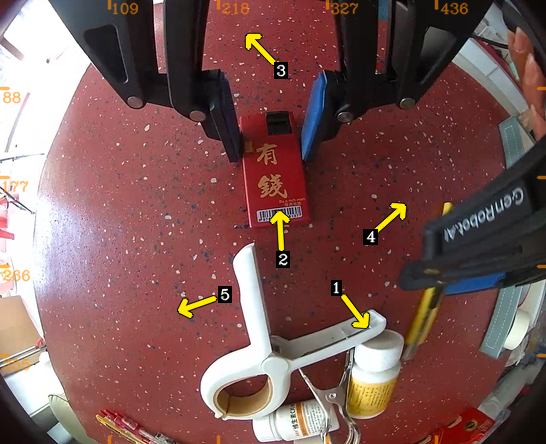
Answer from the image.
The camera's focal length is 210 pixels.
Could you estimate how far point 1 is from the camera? Depth: 0.117 m.
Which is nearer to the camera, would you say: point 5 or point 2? Point 2 is nearer the lens.
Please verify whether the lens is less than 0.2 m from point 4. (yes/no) Yes.
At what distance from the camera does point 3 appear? About 0.160 m.
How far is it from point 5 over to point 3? I get 0.259 m.
